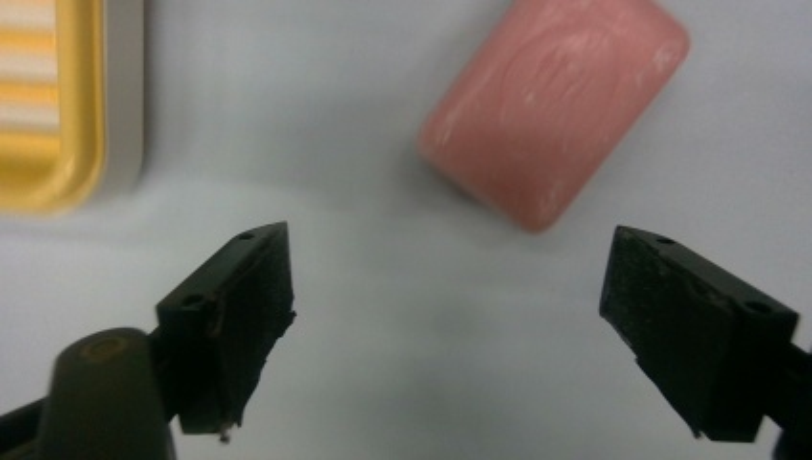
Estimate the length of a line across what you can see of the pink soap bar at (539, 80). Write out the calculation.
Physical span ≈ 5.0 cm
Edge pixels: (486, 40), (619, 141)
Span in pixels = √((619 − 486)² + (141 − 40)²) = 167 px
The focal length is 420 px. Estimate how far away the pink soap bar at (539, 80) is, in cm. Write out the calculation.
Depth = focal length × physical span / span in pixels = 420 × 5.0 / 167 = 12.6 cm
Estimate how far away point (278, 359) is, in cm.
16.8
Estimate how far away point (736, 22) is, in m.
0.15
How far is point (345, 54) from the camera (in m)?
0.15
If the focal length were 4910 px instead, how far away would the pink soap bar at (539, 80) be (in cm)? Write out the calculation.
Depth = focal length × physical span / span in pixels = 4910 × 5.0 / 167 = 147.0 cm
